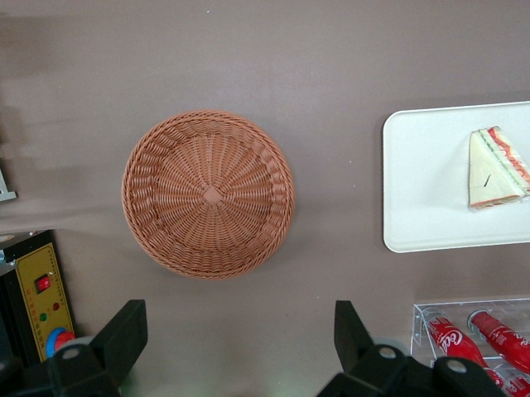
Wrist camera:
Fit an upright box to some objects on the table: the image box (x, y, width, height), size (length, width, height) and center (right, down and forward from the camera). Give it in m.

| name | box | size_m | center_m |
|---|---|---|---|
| round wicker basket | [122, 110, 172, 169] | [0.283, 0.280, 0.054] | [-0.096, -0.005, 0.572] |

